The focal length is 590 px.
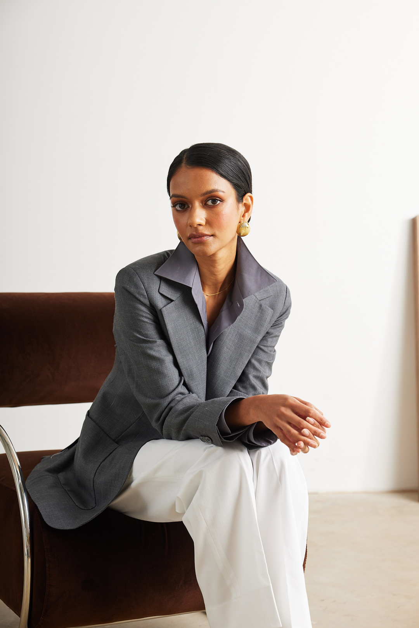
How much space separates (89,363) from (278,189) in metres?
1.69

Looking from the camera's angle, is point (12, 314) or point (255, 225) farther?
point (255, 225)

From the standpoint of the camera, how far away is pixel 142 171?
309cm

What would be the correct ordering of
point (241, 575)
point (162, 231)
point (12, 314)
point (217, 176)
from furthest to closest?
point (162, 231) → point (12, 314) → point (217, 176) → point (241, 575)

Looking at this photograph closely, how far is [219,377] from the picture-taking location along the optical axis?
160cm

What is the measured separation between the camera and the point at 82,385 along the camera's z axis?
2.05m

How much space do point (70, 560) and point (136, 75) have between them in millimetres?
2530

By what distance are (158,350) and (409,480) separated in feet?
8.17

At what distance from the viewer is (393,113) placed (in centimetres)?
336

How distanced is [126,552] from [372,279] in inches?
94.1

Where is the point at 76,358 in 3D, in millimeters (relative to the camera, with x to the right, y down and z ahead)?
(-462, 154, 2031)

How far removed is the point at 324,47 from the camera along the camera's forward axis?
328cm

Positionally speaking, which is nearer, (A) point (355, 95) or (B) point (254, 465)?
(B) point (254, 465)

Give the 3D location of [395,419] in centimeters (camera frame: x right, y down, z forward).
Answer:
(109, 62, 341)

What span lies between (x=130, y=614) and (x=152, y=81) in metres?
2.60

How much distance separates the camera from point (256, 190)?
3.24 m

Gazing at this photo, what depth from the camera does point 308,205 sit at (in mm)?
3279

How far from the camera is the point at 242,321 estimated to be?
64.3 inches

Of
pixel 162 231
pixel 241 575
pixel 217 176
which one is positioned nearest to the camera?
pixel 241 575

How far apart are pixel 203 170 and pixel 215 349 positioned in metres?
0.48

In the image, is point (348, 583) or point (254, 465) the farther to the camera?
point (348, 583)

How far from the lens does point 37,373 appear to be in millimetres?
1988

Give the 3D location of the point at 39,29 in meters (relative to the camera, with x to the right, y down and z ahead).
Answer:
(-0.86, -1.44, 2.96)
